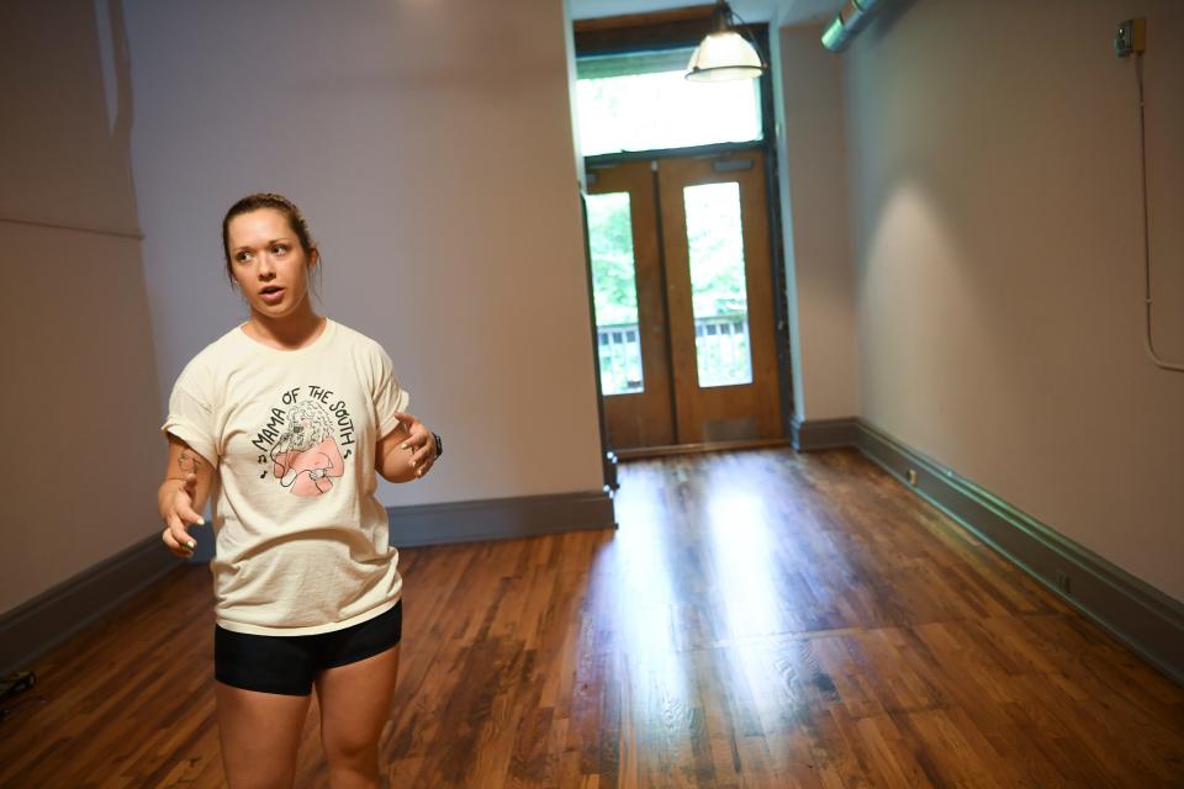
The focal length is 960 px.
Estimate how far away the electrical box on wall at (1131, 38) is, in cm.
285.4
